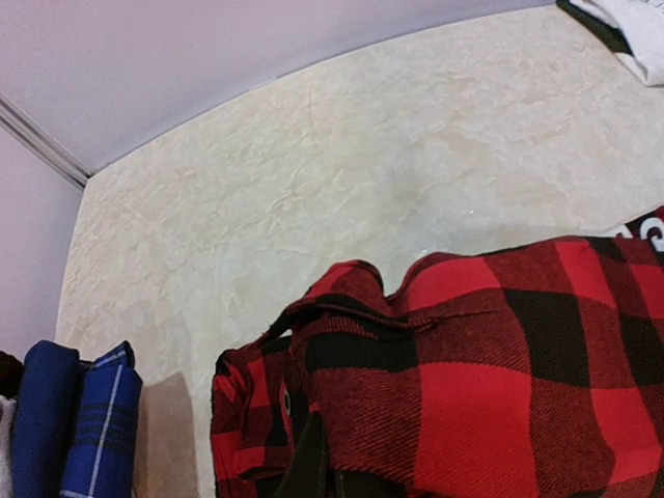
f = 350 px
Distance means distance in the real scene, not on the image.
The straight-line distance between the point at (495, 98) and the point at (551, 72) is 0.090 m.
Of the point at (116, 449) and the point at (42, 79), the one sitting further away is the point at (42, 79).
The photo places the point at (84, 27) at a depth of 0.332 m.
The point at (551, 72) sits 0.314 m from the camera.
Checking the point at (495, 98) against the point at (475, 247), the farther from the camera turns out to be the point at (495, 98).
Measured from the camera, the point at (228, 168) is 0.396 m away.
The actual distance between the point at (228, 168) and the point at (475, 247) is close to 0.284 m.
